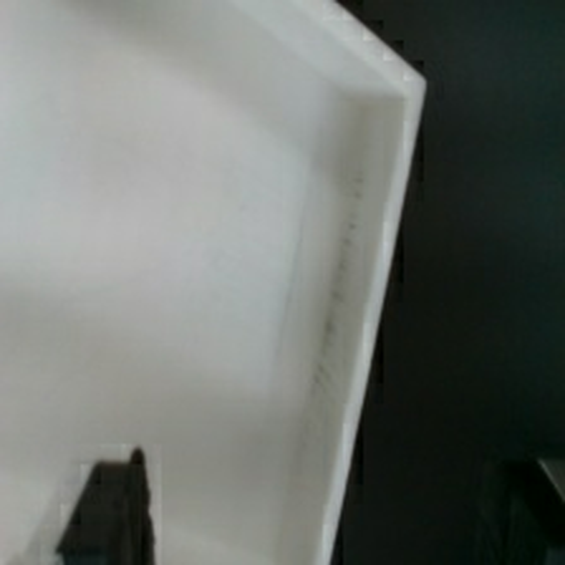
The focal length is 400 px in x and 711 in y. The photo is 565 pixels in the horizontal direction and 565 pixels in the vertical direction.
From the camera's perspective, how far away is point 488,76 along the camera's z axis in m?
0.139

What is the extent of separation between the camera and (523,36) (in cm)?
14.2

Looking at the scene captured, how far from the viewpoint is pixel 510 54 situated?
14.1 centimetres

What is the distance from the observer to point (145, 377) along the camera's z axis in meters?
0.126

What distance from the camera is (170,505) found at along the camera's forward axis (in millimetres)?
131
